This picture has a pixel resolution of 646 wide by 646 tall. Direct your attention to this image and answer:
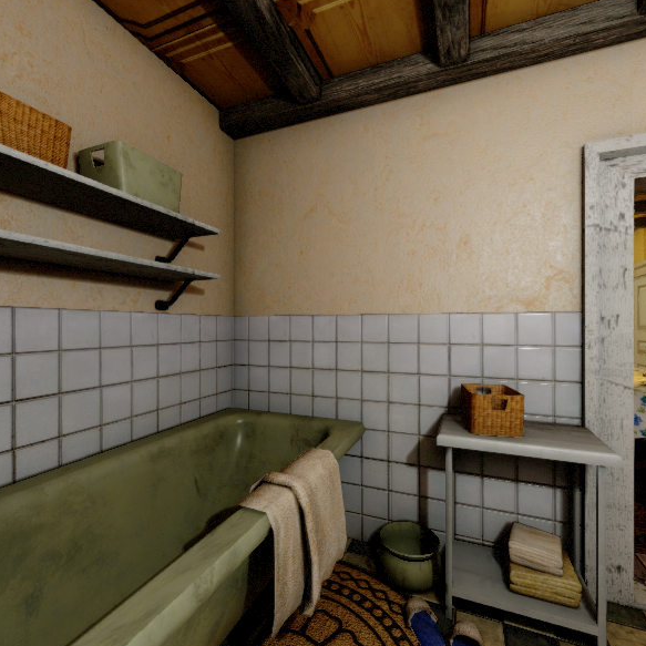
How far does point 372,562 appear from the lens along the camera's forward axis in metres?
2.08

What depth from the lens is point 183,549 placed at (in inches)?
71.5

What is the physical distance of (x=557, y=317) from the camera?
1909mm

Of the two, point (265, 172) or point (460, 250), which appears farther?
point (265, 172)

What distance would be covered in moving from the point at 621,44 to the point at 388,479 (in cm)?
264

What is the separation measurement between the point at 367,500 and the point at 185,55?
288 cm

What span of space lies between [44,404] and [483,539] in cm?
233

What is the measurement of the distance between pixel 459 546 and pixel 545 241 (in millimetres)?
1751

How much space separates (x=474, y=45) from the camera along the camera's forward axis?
191 centimetres

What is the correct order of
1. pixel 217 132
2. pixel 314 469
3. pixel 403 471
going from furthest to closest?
pixel 217 132 > pixel 403 471 > pixel 314 469

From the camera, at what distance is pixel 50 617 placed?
1275mm

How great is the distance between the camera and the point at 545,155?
6.35 feet

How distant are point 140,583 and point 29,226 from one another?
1.61 m

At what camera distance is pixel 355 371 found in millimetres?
2318

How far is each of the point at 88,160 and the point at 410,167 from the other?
5.62 feet

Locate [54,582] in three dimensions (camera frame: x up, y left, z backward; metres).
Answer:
(-0.99, 1.02, -1.32)

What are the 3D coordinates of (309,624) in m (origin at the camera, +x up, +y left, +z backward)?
(-1.41, 0.06, -1.64)

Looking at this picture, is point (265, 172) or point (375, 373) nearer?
point (375, 373)

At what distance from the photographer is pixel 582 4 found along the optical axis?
68.4 inches

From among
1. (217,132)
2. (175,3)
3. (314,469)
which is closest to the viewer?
(314,469)

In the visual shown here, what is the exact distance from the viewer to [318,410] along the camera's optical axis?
241 cm

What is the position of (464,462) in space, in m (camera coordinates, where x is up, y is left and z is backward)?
(-0.81, -0.82, -2.07)

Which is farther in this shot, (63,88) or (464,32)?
(464,32)
